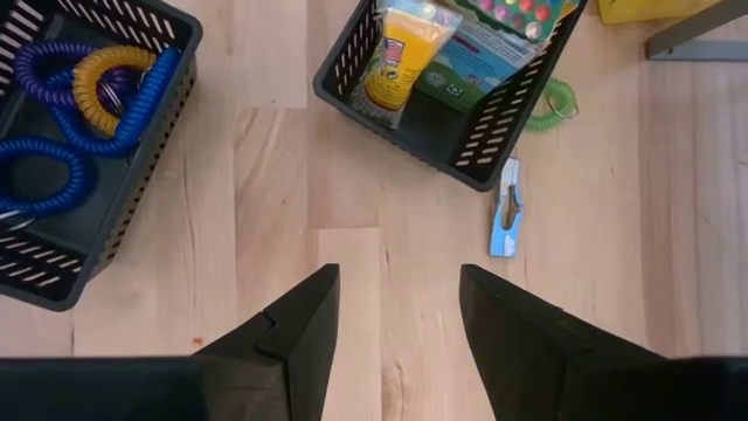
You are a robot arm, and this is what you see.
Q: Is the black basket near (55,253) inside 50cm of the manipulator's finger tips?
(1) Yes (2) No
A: (1) Yes
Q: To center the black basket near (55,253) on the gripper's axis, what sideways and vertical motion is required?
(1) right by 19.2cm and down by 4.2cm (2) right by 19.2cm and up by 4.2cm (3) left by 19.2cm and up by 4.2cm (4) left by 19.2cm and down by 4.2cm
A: (4) left by 19.2cm and down by 4.2cm
